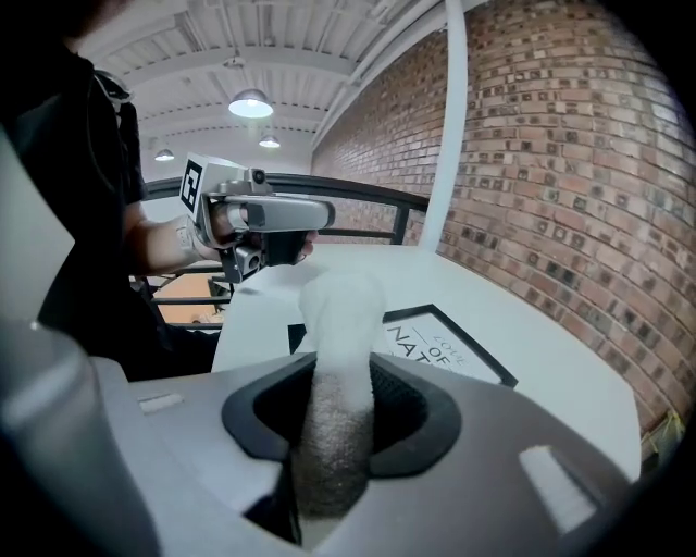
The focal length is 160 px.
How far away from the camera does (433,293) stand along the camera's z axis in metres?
0.283

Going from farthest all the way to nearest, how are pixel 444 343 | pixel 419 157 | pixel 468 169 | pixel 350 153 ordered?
pixel 350 153 > pixel 419 157 > pixel 468 169 > pixel 444 343

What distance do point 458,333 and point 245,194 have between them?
31.0cm

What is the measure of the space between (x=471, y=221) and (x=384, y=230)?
71.7cm

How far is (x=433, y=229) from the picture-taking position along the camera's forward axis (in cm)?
66.8

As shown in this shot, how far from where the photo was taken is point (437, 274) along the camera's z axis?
370 millimetres

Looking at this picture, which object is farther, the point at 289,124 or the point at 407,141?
the point at 289,124

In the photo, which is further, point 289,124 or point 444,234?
point 289,124

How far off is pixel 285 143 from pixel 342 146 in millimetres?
2437

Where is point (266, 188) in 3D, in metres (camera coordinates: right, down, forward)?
(-0.102, -0.108, 0.184)

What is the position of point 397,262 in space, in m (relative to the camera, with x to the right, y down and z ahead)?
(0.132, -0.027, 0.413)

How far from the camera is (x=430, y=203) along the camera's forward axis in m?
0.660

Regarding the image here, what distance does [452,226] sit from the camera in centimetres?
71.2

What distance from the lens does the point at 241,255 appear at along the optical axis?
0.535ft

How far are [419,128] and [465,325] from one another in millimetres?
1233

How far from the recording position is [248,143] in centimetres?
300.3

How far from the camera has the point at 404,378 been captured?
0.071 m

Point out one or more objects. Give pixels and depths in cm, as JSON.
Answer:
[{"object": "cloth", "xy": [335, 403], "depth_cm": 8.5}]
